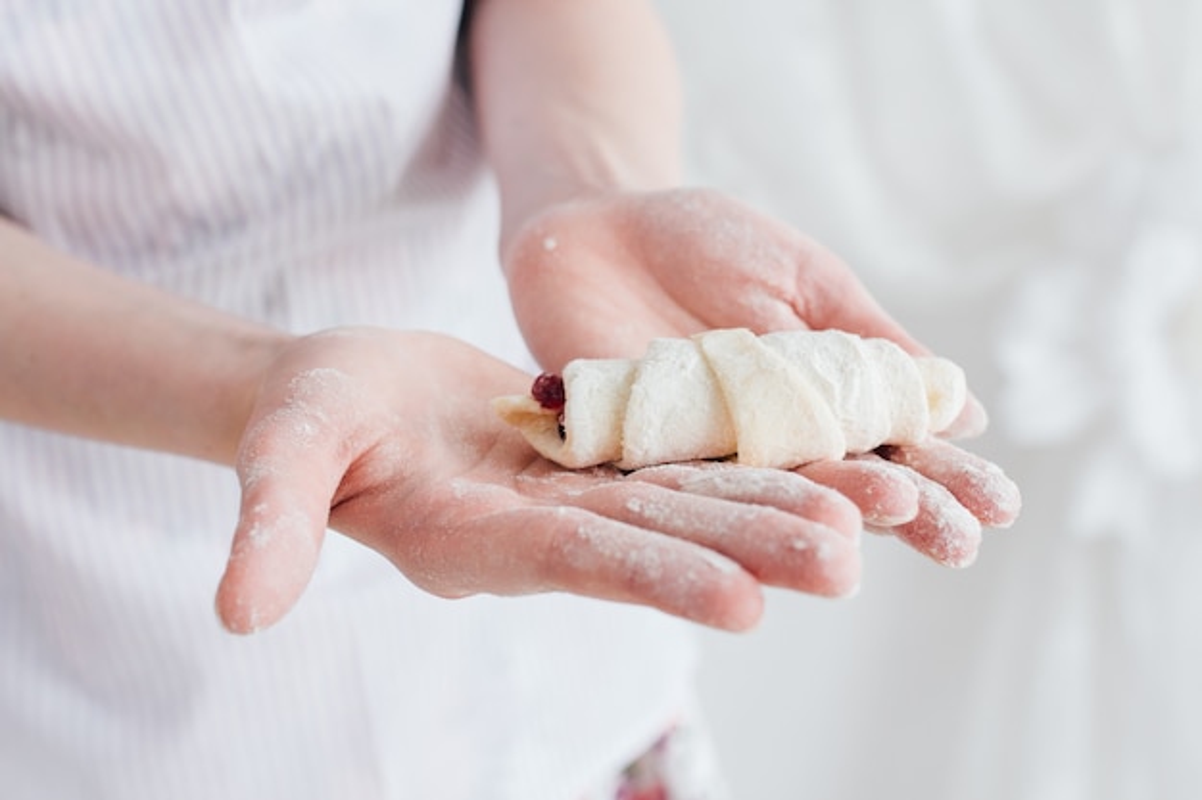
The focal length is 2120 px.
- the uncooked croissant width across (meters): 0.034
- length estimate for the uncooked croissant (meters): 0.115
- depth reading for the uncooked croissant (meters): 0.523
